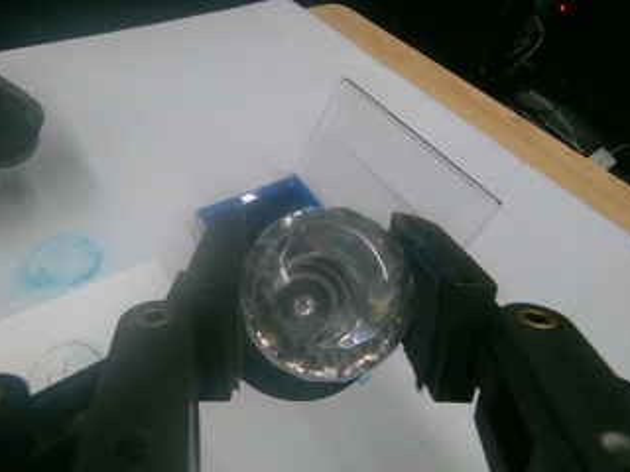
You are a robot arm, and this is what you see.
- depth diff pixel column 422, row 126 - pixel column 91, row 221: 13 cm
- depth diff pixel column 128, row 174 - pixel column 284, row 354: 25 cm
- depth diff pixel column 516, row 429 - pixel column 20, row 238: -21 cm
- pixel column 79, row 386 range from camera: 6 cm
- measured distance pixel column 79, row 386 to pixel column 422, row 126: 42 cm
